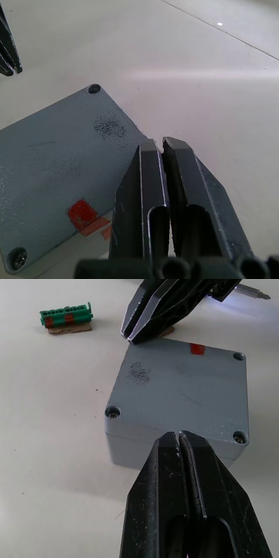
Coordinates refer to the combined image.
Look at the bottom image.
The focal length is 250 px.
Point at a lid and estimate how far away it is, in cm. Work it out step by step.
Location: (182, 389)
Opposite edges: (114, 388), (246, 394)
Span in pixels = sqrt((246 - 114)**2 + (394 - 388)**2) = 132 px
Physical span ~ 7.6 cm
Distance = focal length * physical span / span in pixels = 250 * 7.6 / 132 = 14.4 cm
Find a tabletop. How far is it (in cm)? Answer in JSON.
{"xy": [28, 433], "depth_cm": 18.1}
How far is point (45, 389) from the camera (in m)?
0.20
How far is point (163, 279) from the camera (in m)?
0.14
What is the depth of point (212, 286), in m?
0.16
